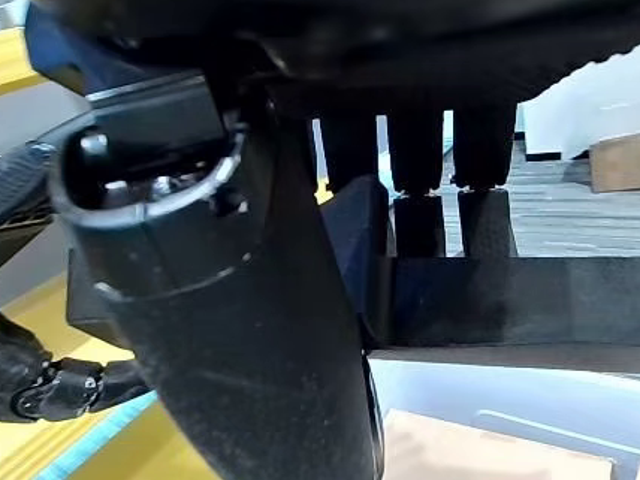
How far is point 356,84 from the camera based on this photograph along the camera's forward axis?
65 mm

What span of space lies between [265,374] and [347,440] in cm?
2.5

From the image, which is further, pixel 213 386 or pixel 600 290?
pixel 600 290

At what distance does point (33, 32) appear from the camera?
0.07m

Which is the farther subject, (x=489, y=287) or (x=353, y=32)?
(x=489, y=287)

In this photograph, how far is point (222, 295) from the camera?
0.210ft

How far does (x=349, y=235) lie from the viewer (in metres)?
0.11

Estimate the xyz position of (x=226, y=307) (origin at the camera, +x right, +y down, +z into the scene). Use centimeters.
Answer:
(-1.3, 0.9, 6.5)

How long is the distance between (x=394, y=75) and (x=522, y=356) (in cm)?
6.8

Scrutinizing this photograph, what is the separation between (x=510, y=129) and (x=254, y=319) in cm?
9.6

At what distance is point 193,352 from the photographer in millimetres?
69

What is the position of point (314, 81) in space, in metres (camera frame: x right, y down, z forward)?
(-0.001, -0.022, 0.063)

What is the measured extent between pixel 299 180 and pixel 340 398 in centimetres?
4.0

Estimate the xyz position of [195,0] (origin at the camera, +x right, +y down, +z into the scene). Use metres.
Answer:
(-0.013, -0.026, 0.050)

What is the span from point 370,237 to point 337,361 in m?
0.04

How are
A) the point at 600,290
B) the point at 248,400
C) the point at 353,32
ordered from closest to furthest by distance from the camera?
the point at 353,32 < the point at 248,400 < the point at 600,290

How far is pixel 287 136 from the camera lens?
6.7 cm

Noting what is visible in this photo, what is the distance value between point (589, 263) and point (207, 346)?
0.285 ft

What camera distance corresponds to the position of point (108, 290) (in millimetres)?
65

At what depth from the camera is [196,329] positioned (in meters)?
0.07

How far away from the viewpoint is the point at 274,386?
0.240 feet

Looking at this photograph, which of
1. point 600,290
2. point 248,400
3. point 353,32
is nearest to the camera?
point 353,32
